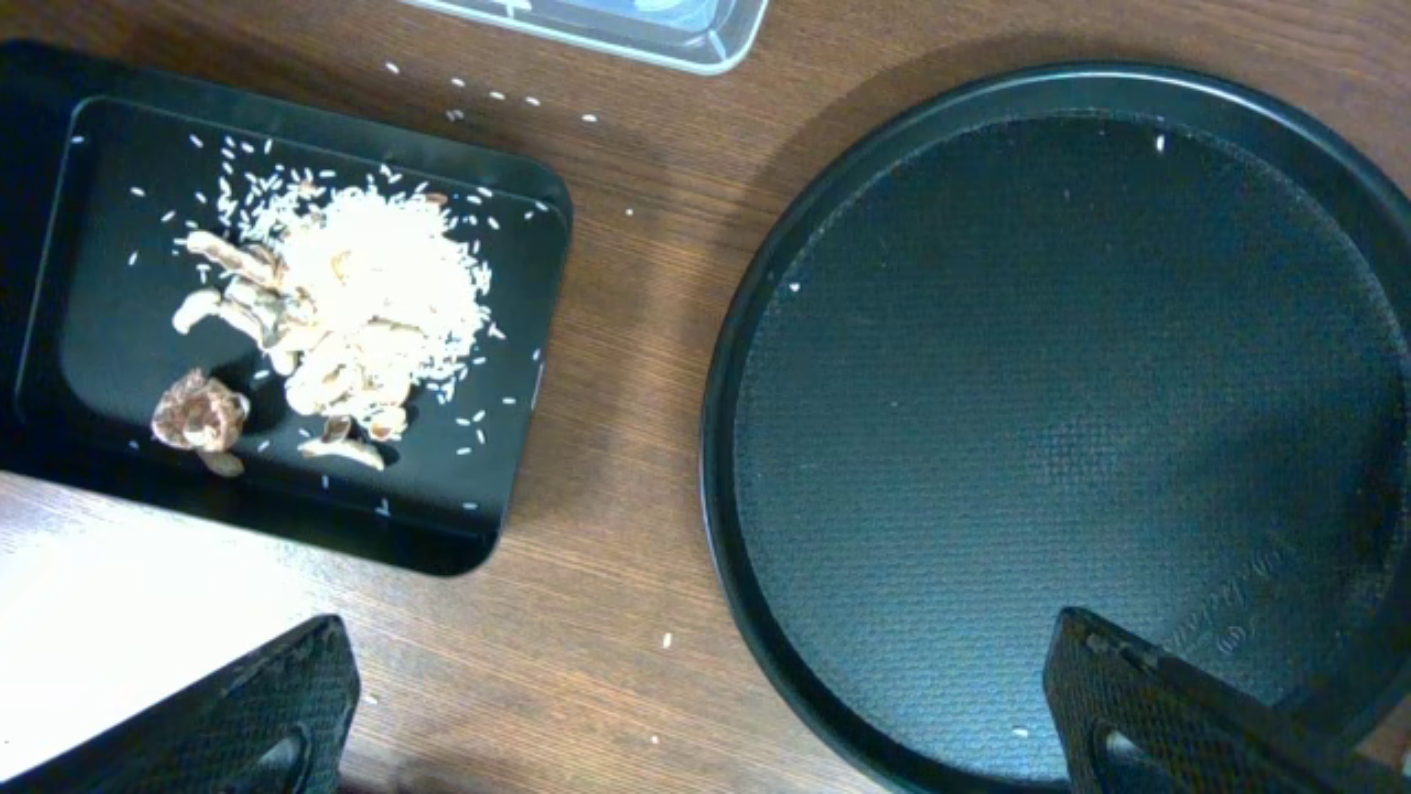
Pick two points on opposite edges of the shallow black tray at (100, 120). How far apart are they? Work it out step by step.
Actual size ≈ 19.4 cm
Edge pixels: (199, 513), (296, 106)
Apparent size = sqrt((296 - 199)^2 + (513 - 106)^2) = 418 px
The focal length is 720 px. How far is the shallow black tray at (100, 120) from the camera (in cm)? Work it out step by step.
Depth = focal length * actual size / apparent size = 720 * 19.4 / 418 = 33.4 cm
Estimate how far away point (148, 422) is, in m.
0.35
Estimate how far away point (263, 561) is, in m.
0.36
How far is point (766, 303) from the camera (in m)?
0.34
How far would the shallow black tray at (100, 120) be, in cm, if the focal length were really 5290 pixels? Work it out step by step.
Depth = focal length * actual size / apparent size = 5290 * 19.4 / 418 = 245.5 cm
